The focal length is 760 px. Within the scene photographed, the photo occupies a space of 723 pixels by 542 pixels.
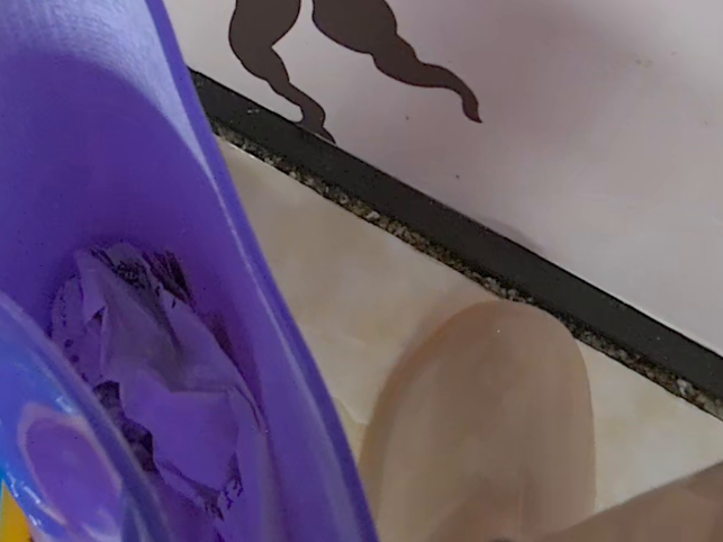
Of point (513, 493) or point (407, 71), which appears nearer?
point (513, 493)

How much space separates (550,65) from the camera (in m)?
0.355

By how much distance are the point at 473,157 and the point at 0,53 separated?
0.320m

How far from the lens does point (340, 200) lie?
436 millimetres

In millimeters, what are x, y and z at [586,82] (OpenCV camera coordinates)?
(94, -79, 355)

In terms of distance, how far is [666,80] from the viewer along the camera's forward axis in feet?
1.115

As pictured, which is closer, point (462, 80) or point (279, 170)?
point (462, 80)

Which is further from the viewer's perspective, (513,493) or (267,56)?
(267,56)

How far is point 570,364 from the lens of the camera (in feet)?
1.218

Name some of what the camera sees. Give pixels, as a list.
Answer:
- purple boot (21, 125)

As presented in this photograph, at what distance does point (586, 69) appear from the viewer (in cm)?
35.0

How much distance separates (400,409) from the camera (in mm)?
367

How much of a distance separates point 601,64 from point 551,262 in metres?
0.137

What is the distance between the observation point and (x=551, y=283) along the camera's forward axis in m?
0.447

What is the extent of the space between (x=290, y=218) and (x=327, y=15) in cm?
10.0

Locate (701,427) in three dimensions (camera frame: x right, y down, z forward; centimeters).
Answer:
(15.4, 6.5, 42.3)

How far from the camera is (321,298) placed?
39.5 centimetres

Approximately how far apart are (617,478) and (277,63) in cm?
25.2
